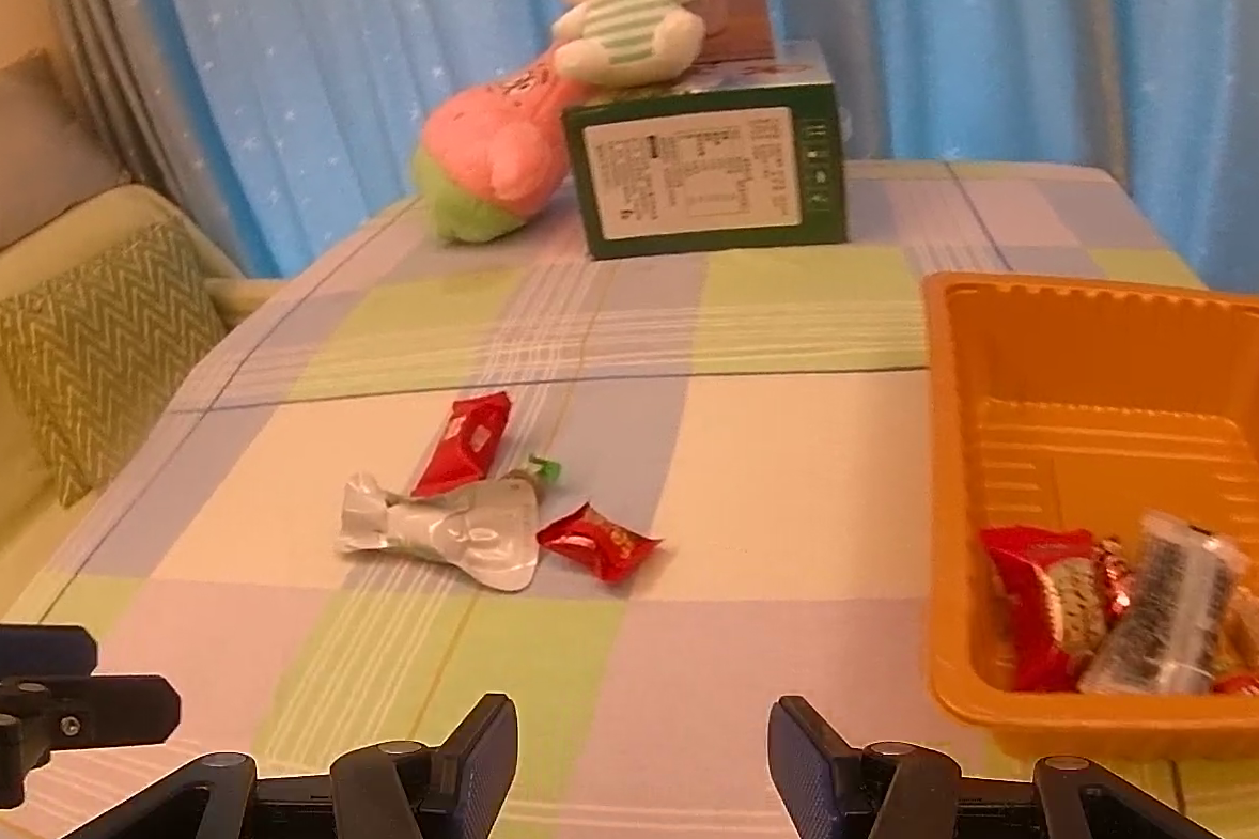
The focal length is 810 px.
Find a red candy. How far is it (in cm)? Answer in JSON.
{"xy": [581, 537], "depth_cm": 35.8}
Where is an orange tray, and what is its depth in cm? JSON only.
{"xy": [1081, 406], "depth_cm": 38.7}
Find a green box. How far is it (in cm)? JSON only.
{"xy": [730, 155], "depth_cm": 54.6}
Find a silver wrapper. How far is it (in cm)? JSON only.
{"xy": [481, 527], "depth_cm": 37.0}
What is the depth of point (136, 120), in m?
1.230
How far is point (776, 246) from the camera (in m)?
0.586
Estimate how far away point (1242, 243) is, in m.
0.674
